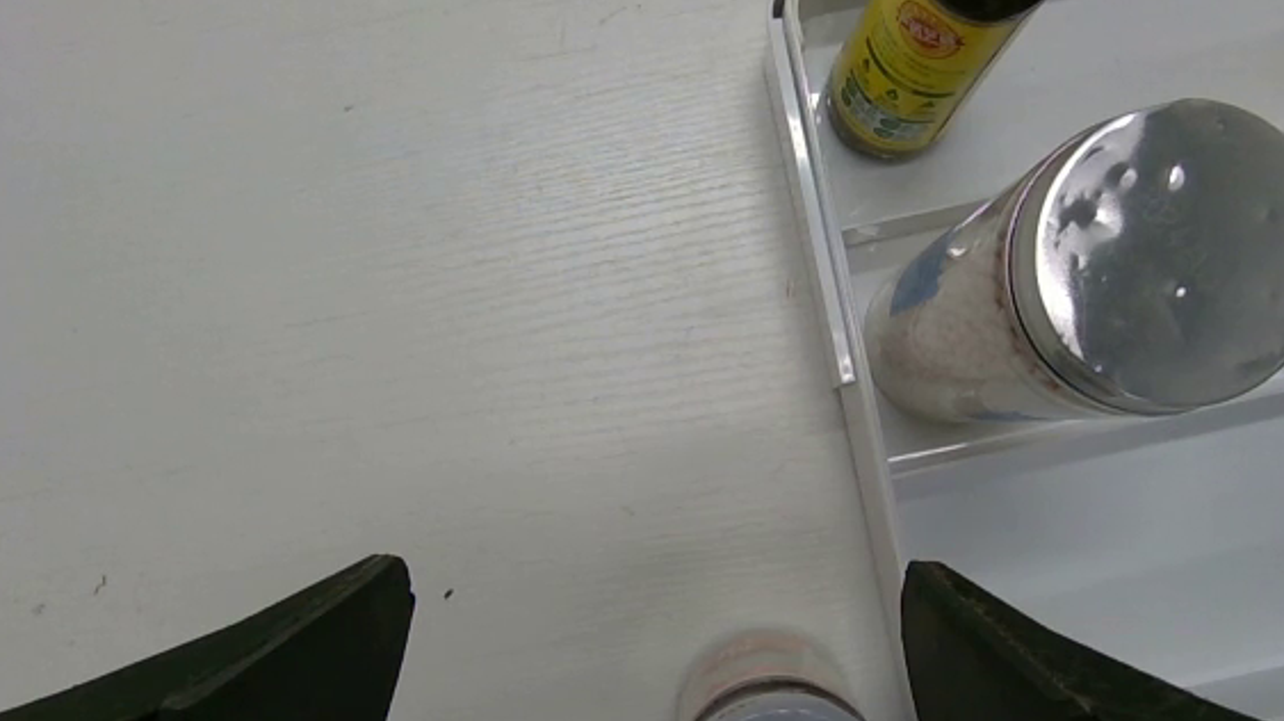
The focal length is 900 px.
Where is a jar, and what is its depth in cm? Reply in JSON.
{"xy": [1148, 274], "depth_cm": 16.3}
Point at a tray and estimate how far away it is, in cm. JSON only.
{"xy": [1234, 548], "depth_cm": 31.7}
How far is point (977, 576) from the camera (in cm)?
31.9
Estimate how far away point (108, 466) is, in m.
0.33
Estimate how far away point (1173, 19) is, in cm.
30.9
